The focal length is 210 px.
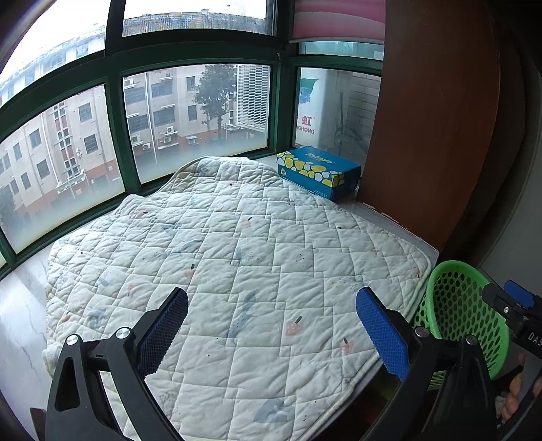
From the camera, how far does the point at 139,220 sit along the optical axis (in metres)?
0.471

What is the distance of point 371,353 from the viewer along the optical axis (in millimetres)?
248

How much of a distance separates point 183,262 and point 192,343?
0.555 ft

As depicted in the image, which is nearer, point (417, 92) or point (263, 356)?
point (263, 356)

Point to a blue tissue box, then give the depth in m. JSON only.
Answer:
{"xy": [318, 171], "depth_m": 0.541}

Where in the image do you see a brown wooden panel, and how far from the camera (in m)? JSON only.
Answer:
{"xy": [430, 118], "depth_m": 0.312}

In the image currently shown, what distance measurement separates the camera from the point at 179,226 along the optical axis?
1.548ft

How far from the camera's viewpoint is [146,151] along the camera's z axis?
22.16 inches

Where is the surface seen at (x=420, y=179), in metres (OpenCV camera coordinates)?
(0.364, -0.125, 0.399)

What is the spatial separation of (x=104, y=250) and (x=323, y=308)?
0.503 meters

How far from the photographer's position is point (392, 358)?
0.209 ft

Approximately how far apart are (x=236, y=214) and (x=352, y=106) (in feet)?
3.441

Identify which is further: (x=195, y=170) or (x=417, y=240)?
(x=195, y=170)

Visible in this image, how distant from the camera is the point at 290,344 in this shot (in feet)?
0.885

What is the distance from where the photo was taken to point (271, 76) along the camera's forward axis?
2.233 ft

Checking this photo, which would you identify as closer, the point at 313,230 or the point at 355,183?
the point at 313,230

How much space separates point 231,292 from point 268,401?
18.9cm

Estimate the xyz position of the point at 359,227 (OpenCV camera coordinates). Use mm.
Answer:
(219, -8, 480)

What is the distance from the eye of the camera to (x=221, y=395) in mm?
205
